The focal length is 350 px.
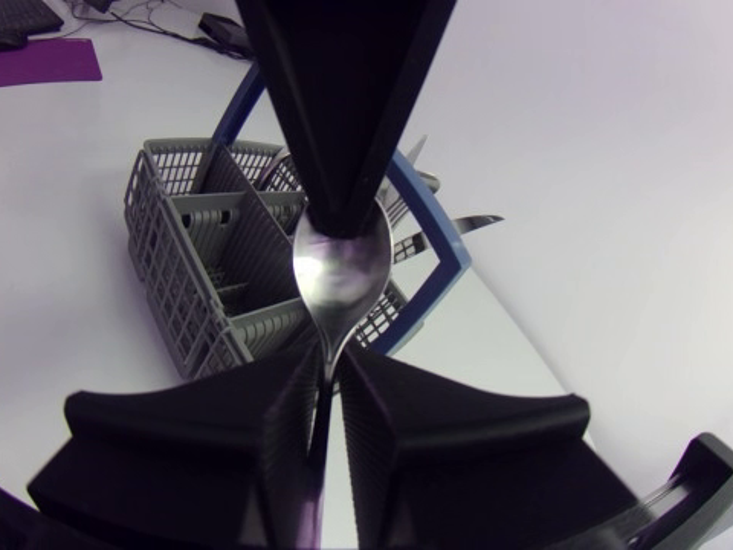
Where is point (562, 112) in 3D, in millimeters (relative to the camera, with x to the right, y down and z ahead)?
(391, -306, 544)

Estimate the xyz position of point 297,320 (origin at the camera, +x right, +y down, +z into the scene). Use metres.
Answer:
(-0.046, 0.031, 0.230)

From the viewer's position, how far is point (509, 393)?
50.5 cm

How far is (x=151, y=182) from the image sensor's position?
0.648 ft

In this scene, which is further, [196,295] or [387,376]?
[196,295]

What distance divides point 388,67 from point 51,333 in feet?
0.946

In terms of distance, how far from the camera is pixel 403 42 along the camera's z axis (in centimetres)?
6.4

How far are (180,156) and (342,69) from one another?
9.03 inches

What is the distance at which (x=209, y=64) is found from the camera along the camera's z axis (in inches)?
25.93

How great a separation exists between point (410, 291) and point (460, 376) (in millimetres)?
148

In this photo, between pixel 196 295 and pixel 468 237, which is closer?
pixel 196 295

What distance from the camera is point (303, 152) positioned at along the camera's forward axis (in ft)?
0.270

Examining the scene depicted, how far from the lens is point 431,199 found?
6.72 inches

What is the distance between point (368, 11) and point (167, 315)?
0.733 ft

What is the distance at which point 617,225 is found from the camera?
21.22 inches

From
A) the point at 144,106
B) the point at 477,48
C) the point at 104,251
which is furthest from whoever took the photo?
the point at 477,48

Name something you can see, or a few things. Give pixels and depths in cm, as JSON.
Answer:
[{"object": "spoon", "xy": [344, 272], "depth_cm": 10.1}]

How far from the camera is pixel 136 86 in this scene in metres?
0.440
